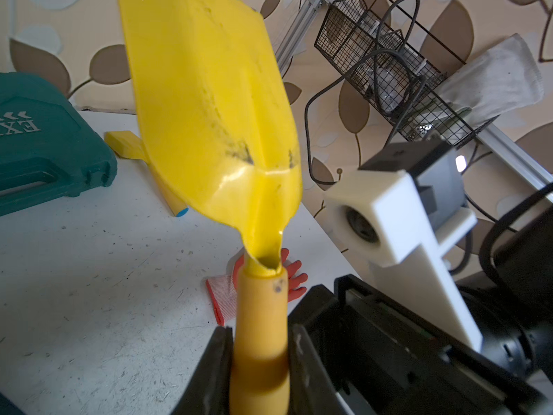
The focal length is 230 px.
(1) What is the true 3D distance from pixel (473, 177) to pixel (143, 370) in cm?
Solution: 70.7 cm
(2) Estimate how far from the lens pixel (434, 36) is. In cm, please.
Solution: 51.8 cm
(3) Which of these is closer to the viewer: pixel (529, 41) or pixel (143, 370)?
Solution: Pixel (143, 370)
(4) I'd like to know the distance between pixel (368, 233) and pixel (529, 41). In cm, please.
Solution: 63.7 cm
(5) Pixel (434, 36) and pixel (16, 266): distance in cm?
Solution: 79.4 cm
